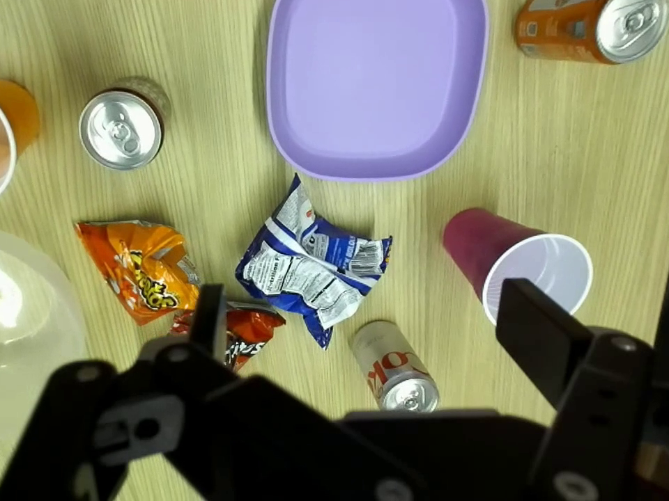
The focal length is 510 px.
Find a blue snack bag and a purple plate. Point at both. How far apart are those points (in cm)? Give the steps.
Blue snack bag: pixel (309, 268), depth ~ 46.5 cm
Purple plate: pixel (378, 60), depth ~ 44.5 cm
Difference in the image plane ~ 19.3 cm
Depth difference = 46.5 - 44.5 = 2.0 cm
Distance = sqrt(difference in the image plane**2 + depth difference**2) = sqrt(19.3**2 + 2.0**2) = 19.4 cm
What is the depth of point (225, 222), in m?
0.489
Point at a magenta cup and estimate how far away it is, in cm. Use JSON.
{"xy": [499, 249], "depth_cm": 41.3}
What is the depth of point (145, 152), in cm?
35.3
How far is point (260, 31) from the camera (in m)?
0.428
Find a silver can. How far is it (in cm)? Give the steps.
Location: (124, 117)
Edge pixels: (82, 113), (164, 131)
Apparent span = sqrt((164 - 82)**2 + (131 - 113)**2) = 84 px
Physical span ~ 5.4 cm
Distance = focal length * physical span / apparent span = 510 * 5.4 / 84 = 32.8 cm
